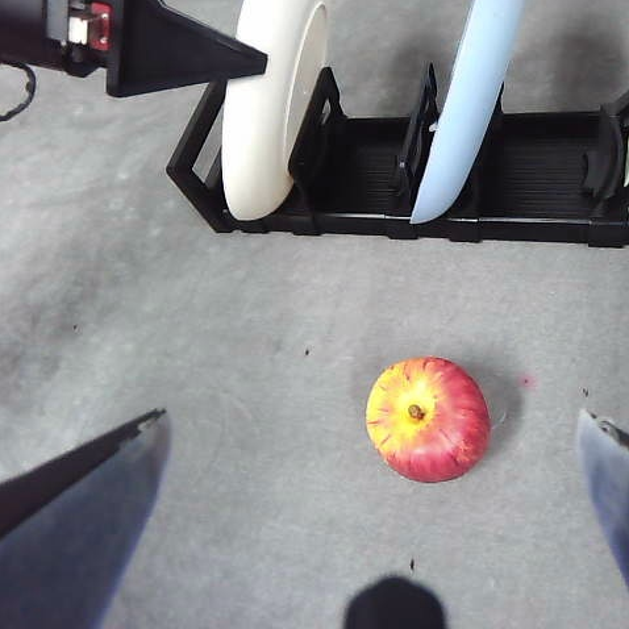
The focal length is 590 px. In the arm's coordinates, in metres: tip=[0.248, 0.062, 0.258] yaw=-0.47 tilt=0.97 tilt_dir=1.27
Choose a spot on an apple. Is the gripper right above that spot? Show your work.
Apple: pixel (428, 428)
Going straight down, the gripper lands at: (484, 593)
Offset right in the image: about -0.018 m
Offset up in the image: about 0.074 m
Image right, in the arm's axes = (cos(yaw), sin(yaw)) = (cos(-0.47), sin(-0.47)) = (0.892, -0.453)
Image up, in the arm's axes = (-sin(yaw), cos(yaw)) = (0.453, 0.892)
Move = offset right * image right + offset up * image up = -0.018 * (0.892, -0.453) + 0.074 * (0.453, 0.892) = (0.017, 0.074) m
Goal = tip + move = (0.248, 0.062) + (0.017, 0.074) = (0.265, 0.136) m
Length of the move = sqrt(0.017^2 + 0.074^2) = 0.076 m
Lined up (within 0.02 m)? 0.076 >= 0.02, so no
